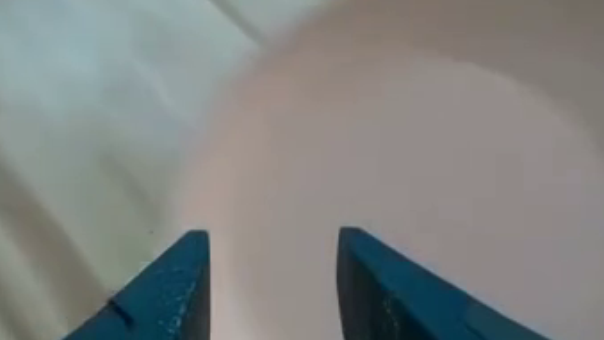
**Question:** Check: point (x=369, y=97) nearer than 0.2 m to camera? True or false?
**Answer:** False

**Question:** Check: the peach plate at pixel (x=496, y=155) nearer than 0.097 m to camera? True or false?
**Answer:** False

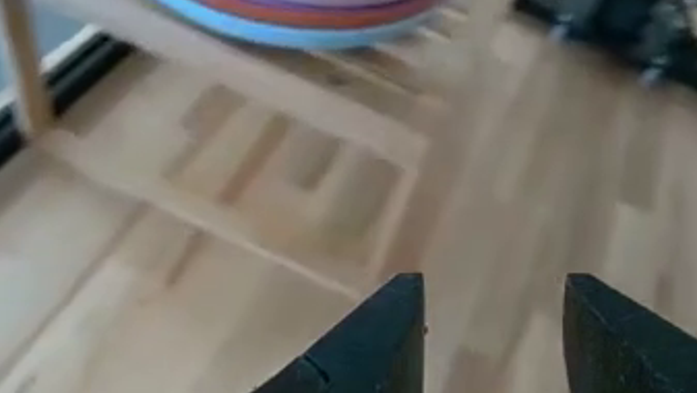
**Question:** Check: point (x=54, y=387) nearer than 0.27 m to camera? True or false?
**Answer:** False

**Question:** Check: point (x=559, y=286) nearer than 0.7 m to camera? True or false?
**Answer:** True

